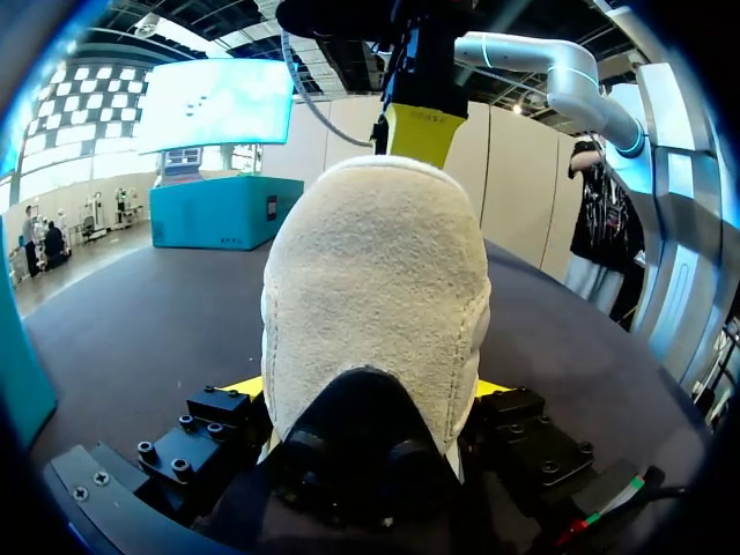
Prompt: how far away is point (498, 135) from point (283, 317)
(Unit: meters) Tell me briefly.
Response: Just about 2.46m.

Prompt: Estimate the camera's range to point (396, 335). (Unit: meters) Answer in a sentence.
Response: It's about 0.07m away.

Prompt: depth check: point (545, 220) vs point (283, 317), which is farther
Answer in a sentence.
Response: The farther one is point (545, 220).

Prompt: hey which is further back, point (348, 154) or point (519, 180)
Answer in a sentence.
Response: Point (348, 154) is the more distant one.

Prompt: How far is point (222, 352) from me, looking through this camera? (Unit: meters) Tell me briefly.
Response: 0.16m from the camera.

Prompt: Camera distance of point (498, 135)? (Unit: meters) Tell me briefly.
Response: Estimated at 1.71m.

